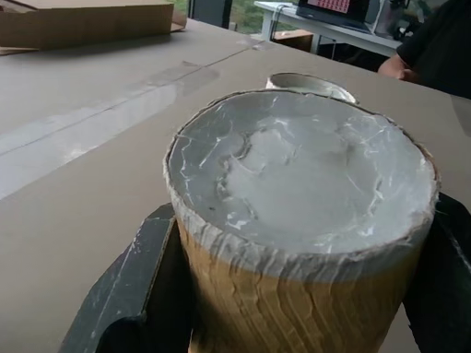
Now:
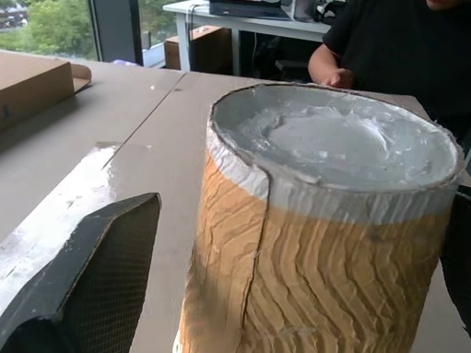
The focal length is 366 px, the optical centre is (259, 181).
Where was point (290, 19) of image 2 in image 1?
[370, 33]
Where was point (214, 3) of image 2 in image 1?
[302, 7]
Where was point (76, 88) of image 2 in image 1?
[172, 28]
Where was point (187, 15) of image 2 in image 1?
[274, 13]
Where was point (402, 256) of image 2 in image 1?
on the gripper
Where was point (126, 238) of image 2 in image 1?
on the gripper
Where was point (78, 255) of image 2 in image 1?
on the gripper
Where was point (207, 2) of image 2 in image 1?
[296, 6]
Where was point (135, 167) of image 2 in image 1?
[209, 80]
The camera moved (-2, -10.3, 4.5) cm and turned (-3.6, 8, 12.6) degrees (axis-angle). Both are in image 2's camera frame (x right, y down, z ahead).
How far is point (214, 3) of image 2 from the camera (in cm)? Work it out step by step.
Same point in image 1: (302, 7)
Lens distortion: small
Without the rotation = (302, 7) rotated by (3.6, -8, -12.6) degrees = (209, -22)
Parallax in y = -22 - 3 = -25 px
Pixels from centre = -22 - 181 = -203 px
Depth = (focal length · move down - pixels from centre · move ahead) / parallax = (366 · (-10.3) - (-203) · 4.5) / (-25) = (-3769.8 - (-913.5)) / (-25) = -2856.3 / (-25) = 114.3 cm
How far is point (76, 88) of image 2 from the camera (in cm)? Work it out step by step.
Same point in image 1: (172, 28)
Lens distortion: small
Without the rotation = (172, 28) rotated by (3.6, -8, -12.6) degrees = (76, 22)
Parallax in y = 22 - 88 = -66 px
Pixels from centre = 22 - 181 = -159 px
Depth = (focal length · move down - pixels from centre · move ahead) / parallax = (366 · (-10.3) - (-159) · 4.5) / (-66) = (-3769.8 - (-715.5)) / (-66) = -3054.3 / (-66) = 46.3 cm
